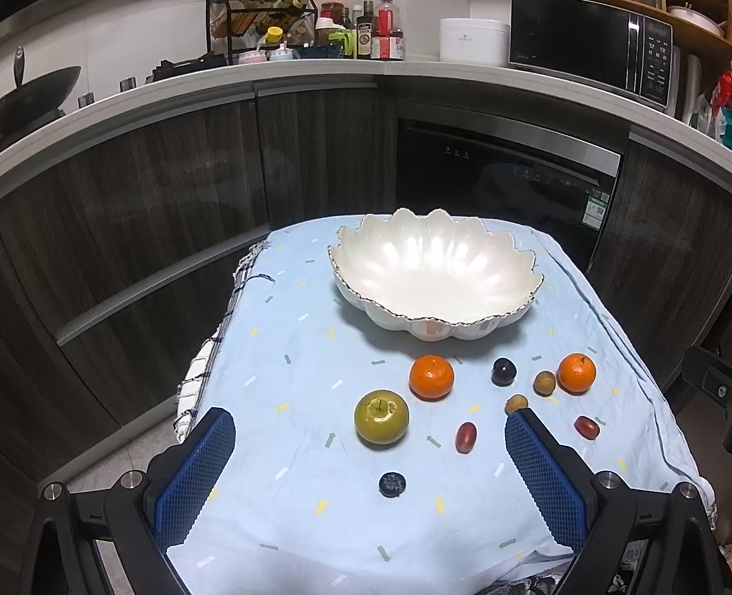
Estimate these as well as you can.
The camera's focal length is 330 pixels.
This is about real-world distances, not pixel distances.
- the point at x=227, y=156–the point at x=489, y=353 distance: 60.6 cm
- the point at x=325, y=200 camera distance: 84.2 cm
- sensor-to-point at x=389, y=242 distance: 51.7 cm
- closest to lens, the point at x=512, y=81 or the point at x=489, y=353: The point at x=489, y=353
